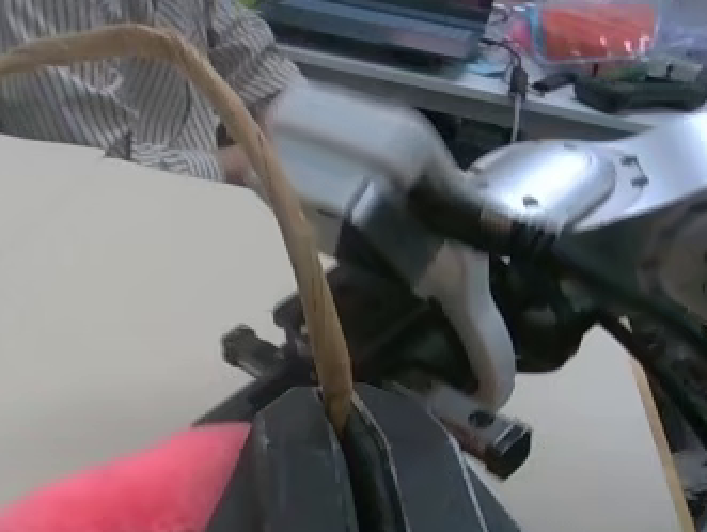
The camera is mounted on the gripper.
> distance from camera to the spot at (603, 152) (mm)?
It's roughly 301 mm from the lens.
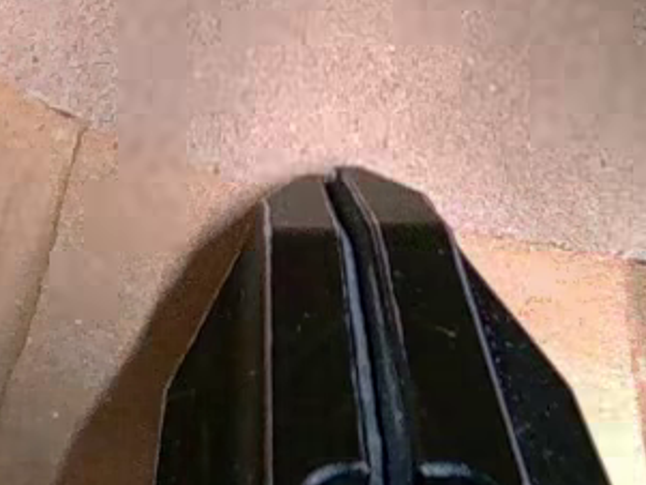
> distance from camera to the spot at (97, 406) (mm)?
It's roughly 86 mm from the lens.
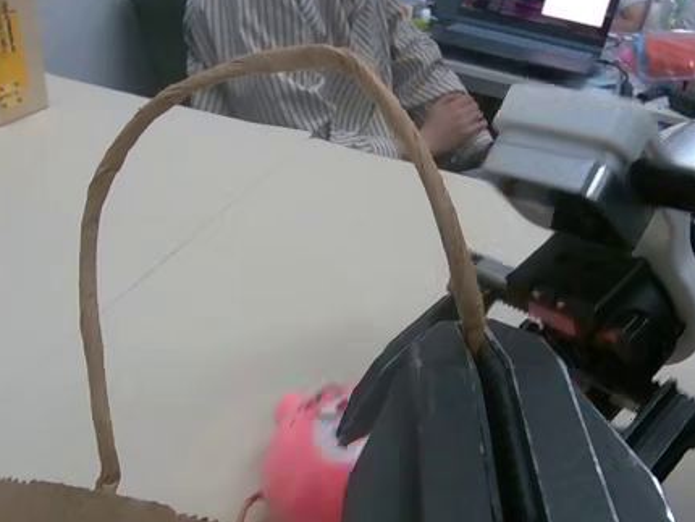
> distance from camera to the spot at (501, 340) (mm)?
It's roughly 82 mm from the lens.
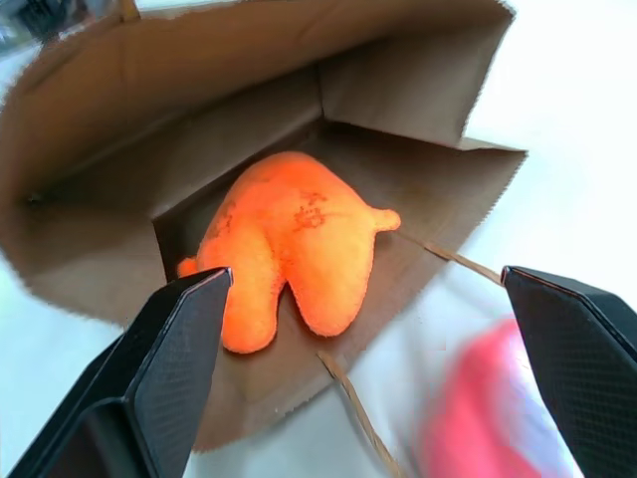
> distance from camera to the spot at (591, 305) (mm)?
It's roughly 70 mm from the lens.
